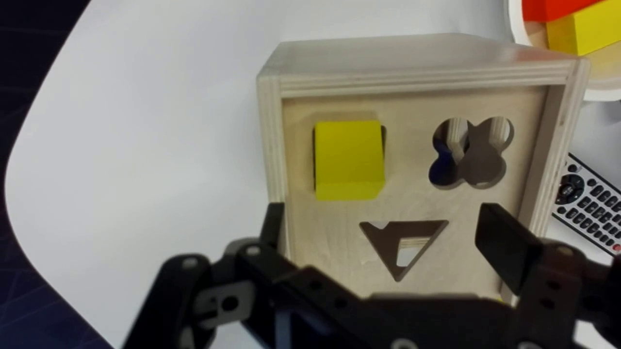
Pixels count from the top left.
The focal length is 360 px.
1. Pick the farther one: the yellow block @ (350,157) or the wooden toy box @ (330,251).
The wooden toy box, by depth.
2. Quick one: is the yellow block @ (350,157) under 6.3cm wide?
Yes
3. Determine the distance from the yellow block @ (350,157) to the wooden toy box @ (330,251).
About 6.3cm.
